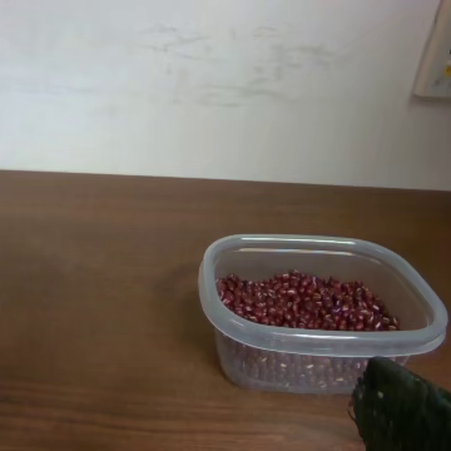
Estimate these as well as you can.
**What distance is the bowl located at (279, 358) from the camera at?**
About 26.1 cm.

**What does the bowl located at (279, 358) measure across?**
About 15.7 cm.

